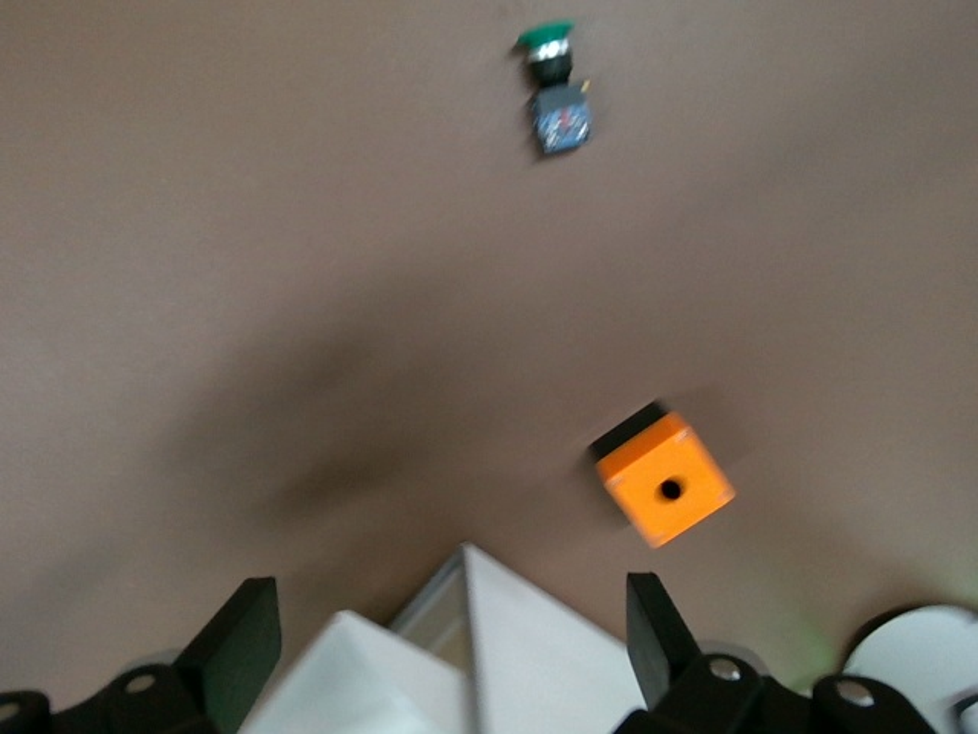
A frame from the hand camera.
How much more forward travel do the fingers need to be level with the orange box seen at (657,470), in mm? Roughly is fine.
284mm.

How far off is the green cap from whoever took this picture, in mm? Roughly is fine.
386mm.

Is the orange box positioned to the left or right of the gripper in this frame?
Right.

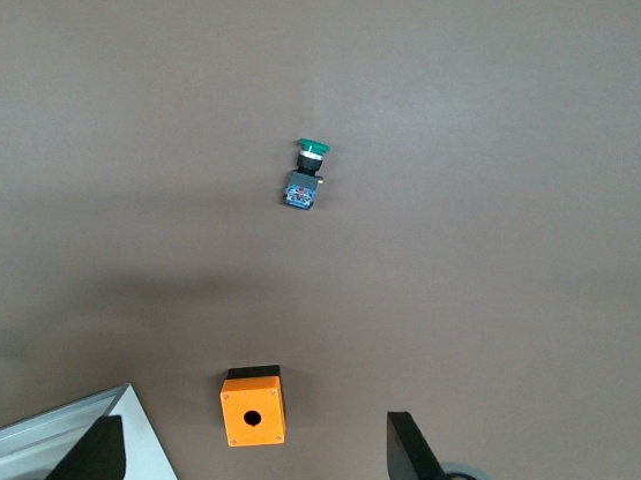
How much more forward travel do the fingers need to be level with the orange box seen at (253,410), in mm? Roughly is fine.
374mm.

How far off is the green cap from whoever took this picture, in mm? Roughly is fine.
510mm.

Is the orange box positioned to the left or right of the gripper in this frame?
Left.

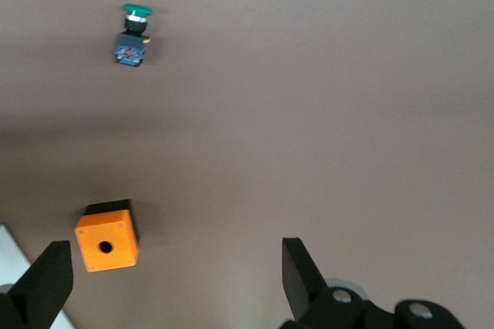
How much more forward travel do the fingers need to be level with the green cap, in mm? Roughly is fine.
318mm.

How far off is the orange box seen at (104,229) from whoever took this picture, in mm? Roughly is fine.
515mm.

Is the green cap positioned to the left or right of the gripper in this frame?
Left.

